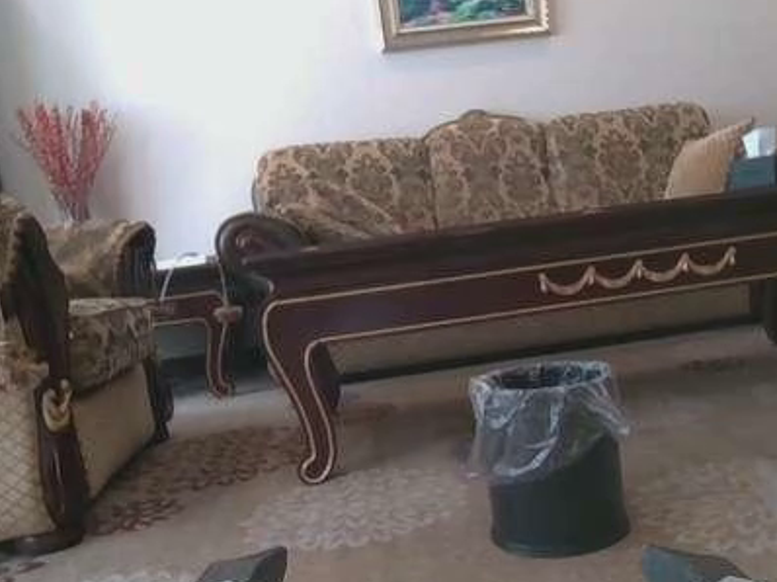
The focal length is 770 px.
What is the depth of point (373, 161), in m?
3.316
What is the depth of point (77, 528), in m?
1.506
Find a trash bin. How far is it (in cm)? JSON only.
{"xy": [551, 422], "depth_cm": 112.2}
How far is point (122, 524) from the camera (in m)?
1.590
